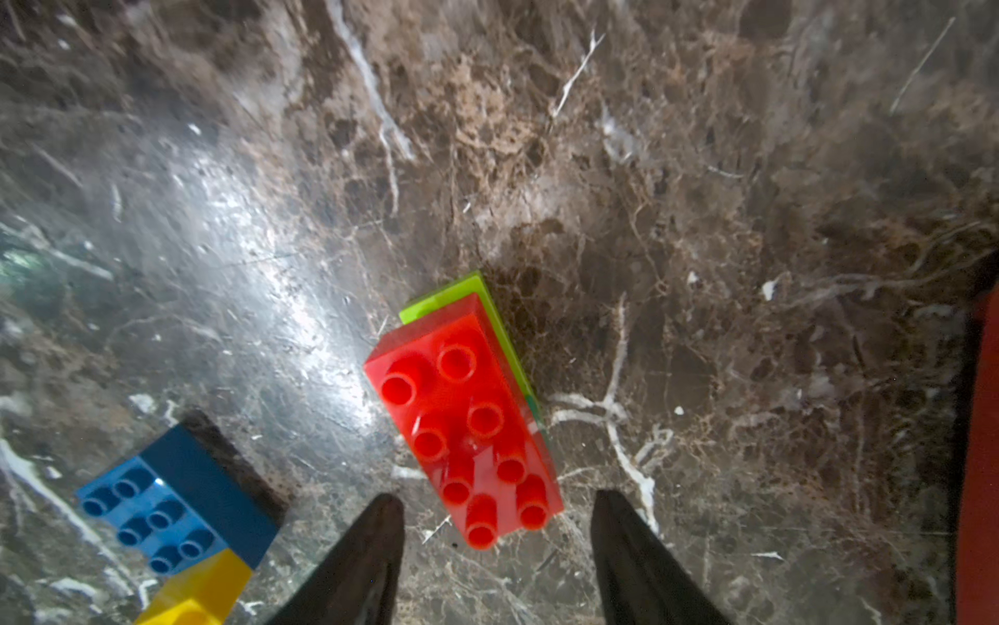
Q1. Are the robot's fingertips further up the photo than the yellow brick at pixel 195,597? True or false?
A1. True

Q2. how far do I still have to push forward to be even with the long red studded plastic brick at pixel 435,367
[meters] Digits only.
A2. 0.010

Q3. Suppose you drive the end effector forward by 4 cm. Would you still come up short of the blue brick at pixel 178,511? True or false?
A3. False

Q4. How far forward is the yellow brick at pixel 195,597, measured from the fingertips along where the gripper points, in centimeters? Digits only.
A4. 0.7

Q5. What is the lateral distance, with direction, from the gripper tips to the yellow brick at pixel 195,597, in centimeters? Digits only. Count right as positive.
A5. -11.1

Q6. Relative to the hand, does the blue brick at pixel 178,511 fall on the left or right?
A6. left

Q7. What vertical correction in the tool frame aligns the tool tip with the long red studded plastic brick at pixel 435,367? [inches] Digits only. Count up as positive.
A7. 1.4

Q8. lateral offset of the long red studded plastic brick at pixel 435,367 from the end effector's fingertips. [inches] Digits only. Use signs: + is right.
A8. -0.6

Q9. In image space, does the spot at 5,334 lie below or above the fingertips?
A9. Above

